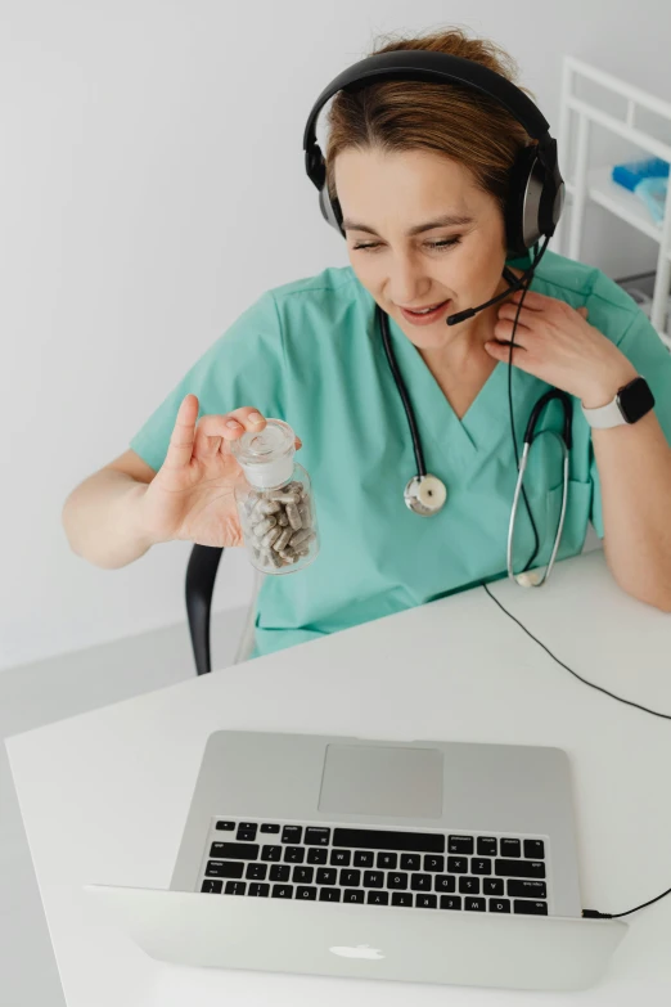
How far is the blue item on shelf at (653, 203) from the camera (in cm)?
180.2
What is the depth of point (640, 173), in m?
1.867
